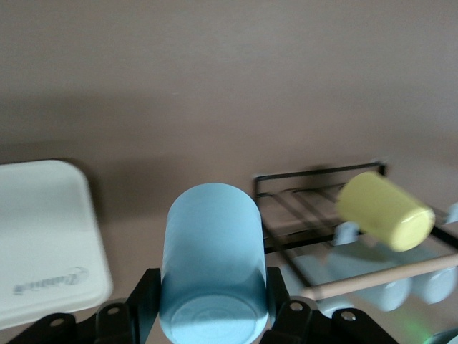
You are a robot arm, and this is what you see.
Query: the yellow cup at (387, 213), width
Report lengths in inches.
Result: I'd estimate 2.5 inches.
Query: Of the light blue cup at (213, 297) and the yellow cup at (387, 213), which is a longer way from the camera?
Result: The yellow cup is deeper.
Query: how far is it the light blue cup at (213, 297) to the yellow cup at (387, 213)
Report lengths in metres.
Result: ~0.245 metres
